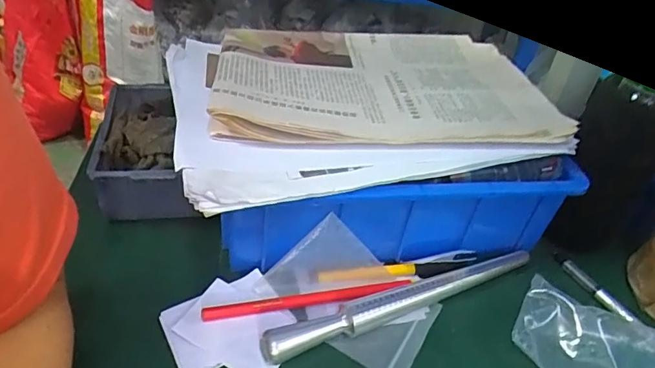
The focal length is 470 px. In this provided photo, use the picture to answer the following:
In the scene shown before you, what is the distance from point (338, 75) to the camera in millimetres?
438

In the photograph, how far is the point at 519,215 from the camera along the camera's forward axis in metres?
0.379

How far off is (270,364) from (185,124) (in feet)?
0.637

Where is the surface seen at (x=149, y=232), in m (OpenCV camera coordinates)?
(-0.152, 0.041, 0.405)

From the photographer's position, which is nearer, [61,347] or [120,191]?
[61,347]

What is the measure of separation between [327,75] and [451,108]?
0.118 metres

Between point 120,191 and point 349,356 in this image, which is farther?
point 120,191

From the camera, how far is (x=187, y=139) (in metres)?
0.362

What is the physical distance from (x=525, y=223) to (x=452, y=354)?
12.7 cm

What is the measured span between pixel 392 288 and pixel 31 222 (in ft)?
0.754

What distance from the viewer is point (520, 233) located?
1.297 feet

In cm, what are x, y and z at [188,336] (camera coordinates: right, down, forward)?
(-9.3, 10.2, 31.6)

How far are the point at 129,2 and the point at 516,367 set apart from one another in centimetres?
210.8

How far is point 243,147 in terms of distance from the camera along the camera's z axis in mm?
357

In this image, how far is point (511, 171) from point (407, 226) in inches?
3.52

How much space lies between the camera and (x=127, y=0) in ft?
6.533

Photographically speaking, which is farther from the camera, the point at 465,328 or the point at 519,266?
the point at 519,266

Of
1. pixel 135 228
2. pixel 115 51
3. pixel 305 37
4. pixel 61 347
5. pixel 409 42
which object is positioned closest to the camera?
pixel 61 347

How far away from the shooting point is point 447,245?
0.398 metres

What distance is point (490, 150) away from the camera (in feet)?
1.174

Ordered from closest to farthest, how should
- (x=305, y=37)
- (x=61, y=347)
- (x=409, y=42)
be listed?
1. (x=61, y=347)
2. (x=409, y=42)
3. (x=305, y=37)

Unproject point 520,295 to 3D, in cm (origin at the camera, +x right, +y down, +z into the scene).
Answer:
(15.0, 8.7, 36.8)

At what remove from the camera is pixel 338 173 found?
332 millimetres
